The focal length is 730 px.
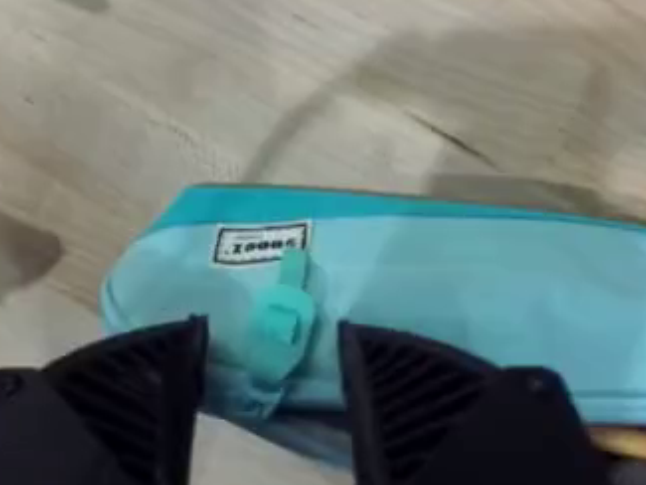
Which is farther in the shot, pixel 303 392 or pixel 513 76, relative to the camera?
pixel 513 76

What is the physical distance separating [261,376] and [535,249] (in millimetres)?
95

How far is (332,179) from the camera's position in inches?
11.21

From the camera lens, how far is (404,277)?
23.1 centimetres

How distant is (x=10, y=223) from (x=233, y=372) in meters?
0.15

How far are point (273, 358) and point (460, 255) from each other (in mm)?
70

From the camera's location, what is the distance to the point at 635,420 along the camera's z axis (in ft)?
0.71

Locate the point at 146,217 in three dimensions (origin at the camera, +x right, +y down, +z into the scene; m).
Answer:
(-0.073, -0.010, 0.296)

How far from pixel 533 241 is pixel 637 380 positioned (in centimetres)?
5.1

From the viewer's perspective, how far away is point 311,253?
0.778ft

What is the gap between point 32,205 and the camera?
11.85 inches

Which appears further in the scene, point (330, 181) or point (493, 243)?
point (330, 181)

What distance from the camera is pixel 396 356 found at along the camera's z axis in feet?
0.55

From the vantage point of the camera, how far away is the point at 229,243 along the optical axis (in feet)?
0.81

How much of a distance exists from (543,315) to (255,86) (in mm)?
137

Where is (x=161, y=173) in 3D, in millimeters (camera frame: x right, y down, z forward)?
(-65, -28, 292)

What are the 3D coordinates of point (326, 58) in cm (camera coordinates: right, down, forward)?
(0.1, -6.9, 27.8)

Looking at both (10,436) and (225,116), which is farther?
(225,116)

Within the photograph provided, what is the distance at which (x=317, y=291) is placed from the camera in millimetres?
229

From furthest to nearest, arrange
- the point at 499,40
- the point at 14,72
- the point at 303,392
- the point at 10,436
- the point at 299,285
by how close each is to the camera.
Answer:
the point at 14,72
the point at 499,40
the point at 299,285
the point at 303,392
the point at 10,436

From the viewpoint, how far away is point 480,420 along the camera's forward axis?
13.8 centimetres

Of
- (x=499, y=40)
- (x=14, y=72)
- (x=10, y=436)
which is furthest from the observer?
(x=14, y=72)
